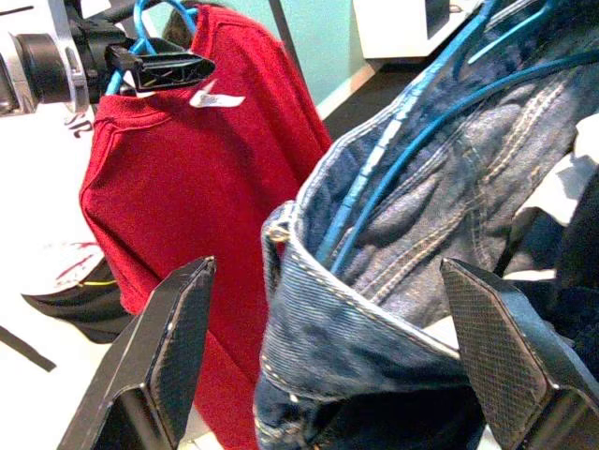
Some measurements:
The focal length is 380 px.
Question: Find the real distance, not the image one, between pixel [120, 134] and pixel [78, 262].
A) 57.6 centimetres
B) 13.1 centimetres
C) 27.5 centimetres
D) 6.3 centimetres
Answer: A

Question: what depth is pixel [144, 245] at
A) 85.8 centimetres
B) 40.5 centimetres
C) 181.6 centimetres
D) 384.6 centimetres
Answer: B

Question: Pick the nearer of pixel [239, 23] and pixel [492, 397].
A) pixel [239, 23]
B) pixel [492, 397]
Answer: B

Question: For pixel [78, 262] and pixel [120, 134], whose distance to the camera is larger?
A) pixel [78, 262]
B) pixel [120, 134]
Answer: A

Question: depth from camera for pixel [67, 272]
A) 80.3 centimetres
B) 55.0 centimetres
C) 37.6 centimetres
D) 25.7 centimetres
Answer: A

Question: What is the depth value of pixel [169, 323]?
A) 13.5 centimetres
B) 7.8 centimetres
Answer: B

